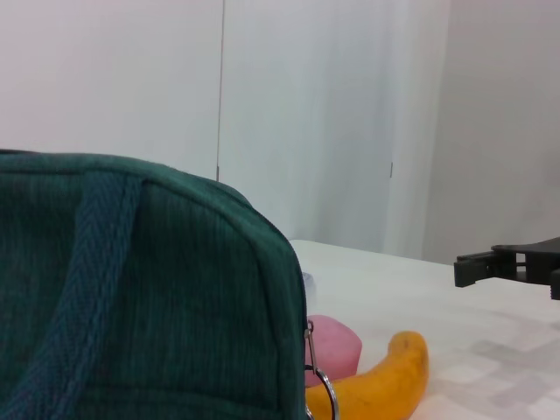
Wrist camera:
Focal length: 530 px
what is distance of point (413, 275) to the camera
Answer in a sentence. I'd estimate 800 millimeters.
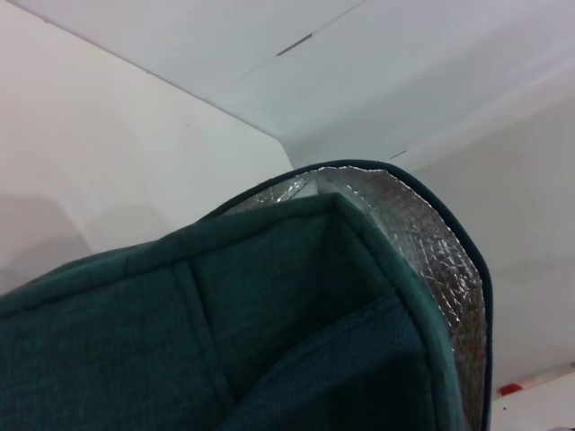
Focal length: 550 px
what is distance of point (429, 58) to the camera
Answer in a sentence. I'd estimate 744 millimeters.
